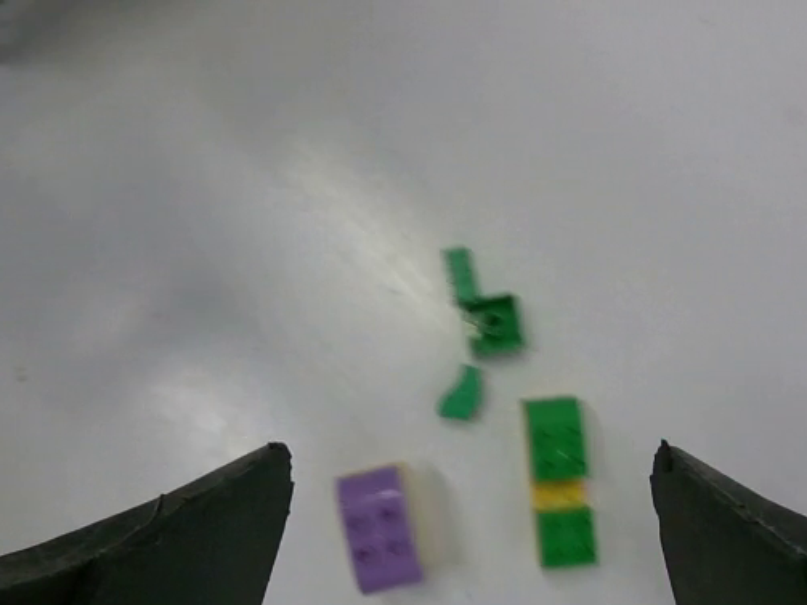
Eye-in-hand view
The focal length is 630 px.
To guard the yellow brick located at 551,496 against a sideways collision with the purple brick located at 373,496, on which side of the yellow brick located at 551,496 should a bumper go, left or right?
=> left
A tray lid slides in from the camera's right side. Which is hidden last: the purple brick located at 373,496 or the yellow brick located at 551,496?
=> the purple brick
